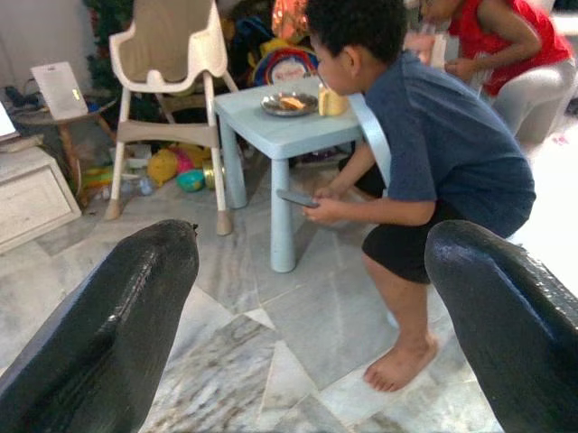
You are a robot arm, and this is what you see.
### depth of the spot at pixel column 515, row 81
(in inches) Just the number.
41.2

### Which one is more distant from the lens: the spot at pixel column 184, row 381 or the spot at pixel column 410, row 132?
spot at pixel column 184, row 381

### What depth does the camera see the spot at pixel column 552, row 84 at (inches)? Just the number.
39.9

